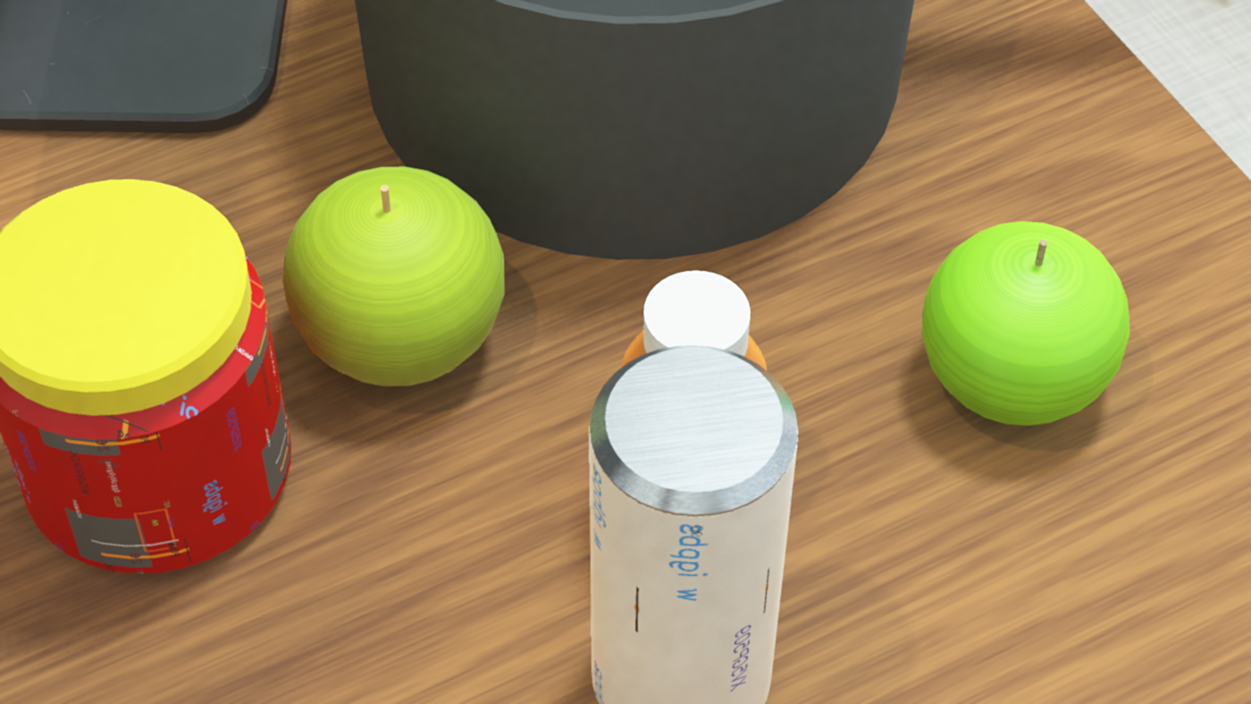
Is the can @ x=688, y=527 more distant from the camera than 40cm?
yes

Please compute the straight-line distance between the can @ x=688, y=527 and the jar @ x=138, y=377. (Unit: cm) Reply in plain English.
It comes to 16.6cm.

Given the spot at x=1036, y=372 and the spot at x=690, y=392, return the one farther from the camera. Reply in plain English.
The spot at x=1036, y=372 is further away.

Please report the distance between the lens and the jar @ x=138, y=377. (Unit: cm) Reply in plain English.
65.4cm, roughly.

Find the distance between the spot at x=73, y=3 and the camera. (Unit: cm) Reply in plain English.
86.4cm from the camera.

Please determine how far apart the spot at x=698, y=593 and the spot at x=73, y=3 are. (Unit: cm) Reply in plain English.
It's about 38.1cm.

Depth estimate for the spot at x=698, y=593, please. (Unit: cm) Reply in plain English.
I'd say 61.8cm.

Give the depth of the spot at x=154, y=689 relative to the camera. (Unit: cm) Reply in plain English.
Maybe 70.4cm.

